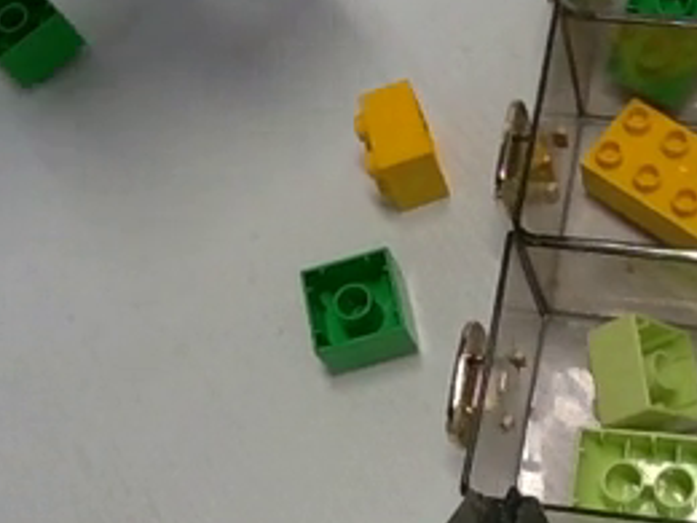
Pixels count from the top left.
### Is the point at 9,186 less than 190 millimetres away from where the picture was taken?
No

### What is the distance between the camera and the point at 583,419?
34.2 centimetres

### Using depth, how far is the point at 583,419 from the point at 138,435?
16.0 centimetres

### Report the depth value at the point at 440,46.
42.3 centimetres

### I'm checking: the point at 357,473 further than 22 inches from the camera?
No

